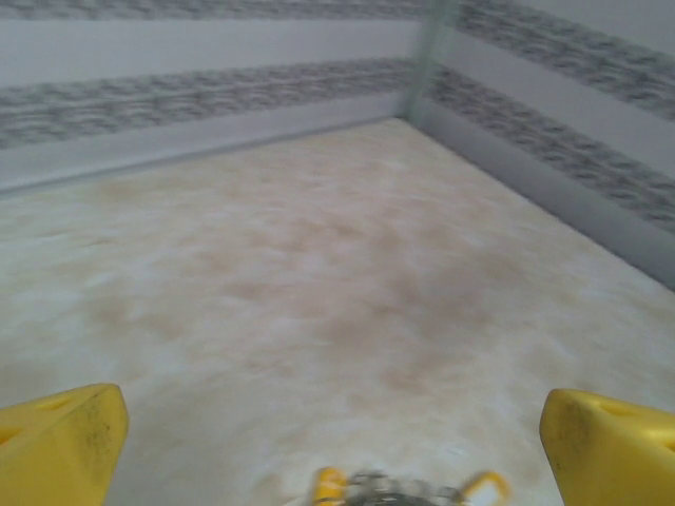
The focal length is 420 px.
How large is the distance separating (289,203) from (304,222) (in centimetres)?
4.3

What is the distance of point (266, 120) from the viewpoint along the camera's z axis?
679 mm

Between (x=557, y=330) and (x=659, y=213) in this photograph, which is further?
(x=659, y=213)

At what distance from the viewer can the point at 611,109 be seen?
24.05 inches

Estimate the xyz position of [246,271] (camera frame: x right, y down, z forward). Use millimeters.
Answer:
(-90, 16, 446)

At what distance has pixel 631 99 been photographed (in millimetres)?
590

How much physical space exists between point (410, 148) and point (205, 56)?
373 millimetres

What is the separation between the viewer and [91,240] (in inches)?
17.23

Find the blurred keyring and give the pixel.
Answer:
[406, 489]

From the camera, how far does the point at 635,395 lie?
41.6 centimetres

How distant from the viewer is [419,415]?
358 millimetres

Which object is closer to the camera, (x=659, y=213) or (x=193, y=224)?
(x=193, y=224)

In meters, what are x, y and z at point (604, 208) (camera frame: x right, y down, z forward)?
(0.440, -0.077, 0.658)

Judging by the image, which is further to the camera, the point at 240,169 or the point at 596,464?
the point at 240,169

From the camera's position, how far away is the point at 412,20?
2.466 feet

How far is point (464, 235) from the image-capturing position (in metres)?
0.57

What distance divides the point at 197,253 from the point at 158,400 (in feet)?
0.57

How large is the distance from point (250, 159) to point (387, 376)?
0.38 m
